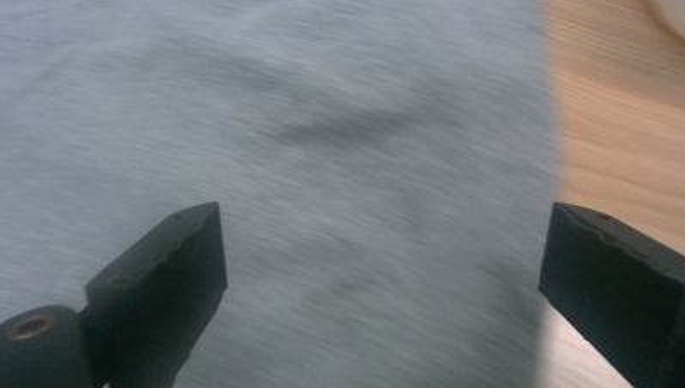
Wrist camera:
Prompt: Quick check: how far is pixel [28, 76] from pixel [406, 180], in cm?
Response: 20.8 cm

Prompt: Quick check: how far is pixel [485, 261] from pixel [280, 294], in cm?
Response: 7.6 cm

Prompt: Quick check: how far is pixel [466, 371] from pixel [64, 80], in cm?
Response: 23.4 cm

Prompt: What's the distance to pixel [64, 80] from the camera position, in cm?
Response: 19.9 cm

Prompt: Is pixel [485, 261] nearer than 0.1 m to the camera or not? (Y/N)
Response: N

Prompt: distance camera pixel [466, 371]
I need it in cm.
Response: 11.9 cm

